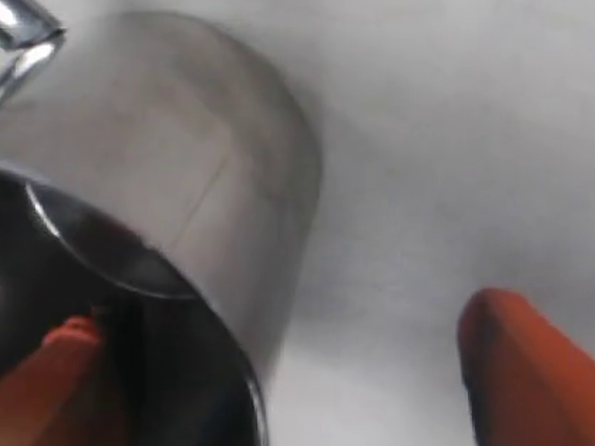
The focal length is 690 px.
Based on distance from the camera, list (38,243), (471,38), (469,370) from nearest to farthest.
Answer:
(469,370) < (471,38) < (38,243)

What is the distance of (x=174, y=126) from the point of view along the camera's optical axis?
0.11 m

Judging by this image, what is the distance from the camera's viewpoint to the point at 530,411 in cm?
9.3

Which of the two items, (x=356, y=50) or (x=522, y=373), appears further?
(x=356, y=50)

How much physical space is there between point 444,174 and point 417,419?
72 millimetres

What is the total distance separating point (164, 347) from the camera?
16.2cm

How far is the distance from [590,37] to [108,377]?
109 mm

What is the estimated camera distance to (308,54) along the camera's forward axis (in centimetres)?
14.8

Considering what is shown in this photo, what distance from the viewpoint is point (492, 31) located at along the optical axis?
0.457 feet

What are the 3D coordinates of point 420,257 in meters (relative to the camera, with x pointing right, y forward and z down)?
(0.029, 0.167, 0.008)

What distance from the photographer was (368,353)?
0.18 m

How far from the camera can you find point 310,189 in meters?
0.15

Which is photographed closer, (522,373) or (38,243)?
(522,373)

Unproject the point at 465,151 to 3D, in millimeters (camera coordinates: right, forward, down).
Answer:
(37, 153, -16)

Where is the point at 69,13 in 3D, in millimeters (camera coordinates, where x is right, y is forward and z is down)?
(-50, 153, -47)

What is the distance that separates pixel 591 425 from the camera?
0.257ft

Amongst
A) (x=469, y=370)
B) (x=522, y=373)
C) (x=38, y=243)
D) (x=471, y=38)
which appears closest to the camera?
(x=522, y=373)

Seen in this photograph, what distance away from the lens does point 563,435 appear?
0.08 meters

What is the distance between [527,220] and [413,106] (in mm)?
38

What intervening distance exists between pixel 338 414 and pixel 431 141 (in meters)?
0.08

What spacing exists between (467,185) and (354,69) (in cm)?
3.7

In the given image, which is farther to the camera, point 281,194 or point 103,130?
point 281,194

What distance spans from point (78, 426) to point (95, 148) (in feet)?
0.12
